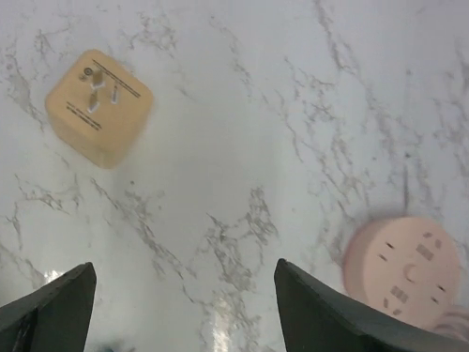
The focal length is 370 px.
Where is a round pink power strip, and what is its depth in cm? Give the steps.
Position in the image: (400, 265)
Edge pixels: (352, 240), (457, 289)
Size in the image = sqrt((457 - 352)**2 + (289 - 240)**2) = 116 px
Physical size ~ 10.4 cm
Depth = focal length * physical size / size in the image = 370 * 10.4 / 116 = 33.2 cm
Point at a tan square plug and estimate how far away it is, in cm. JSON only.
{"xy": [98, 107], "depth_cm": 24.6}
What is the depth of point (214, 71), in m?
0.324
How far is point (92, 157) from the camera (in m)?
0.284
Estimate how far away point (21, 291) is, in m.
0.290
